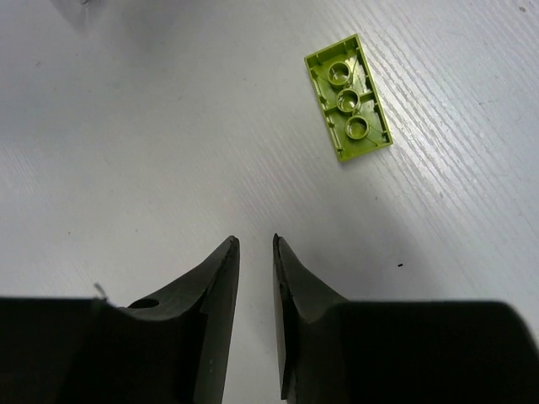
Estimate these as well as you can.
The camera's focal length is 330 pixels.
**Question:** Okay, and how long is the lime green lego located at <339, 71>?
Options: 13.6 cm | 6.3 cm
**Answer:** 6.3 cm

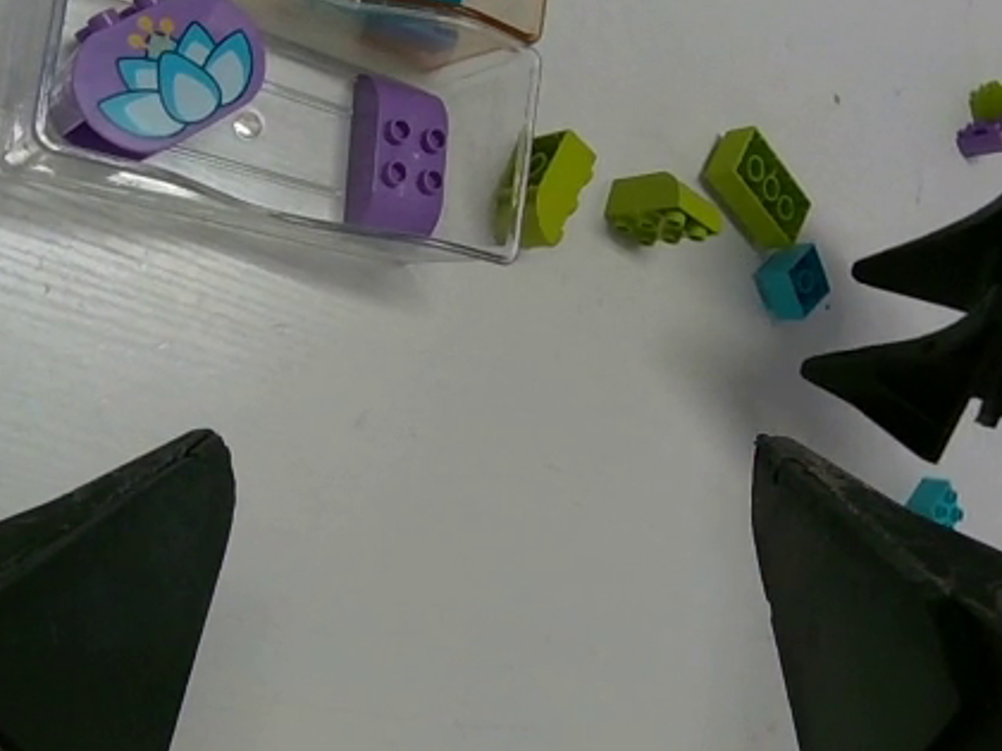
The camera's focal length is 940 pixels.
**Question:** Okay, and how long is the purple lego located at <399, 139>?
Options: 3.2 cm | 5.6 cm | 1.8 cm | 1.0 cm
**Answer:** 5.6 cm

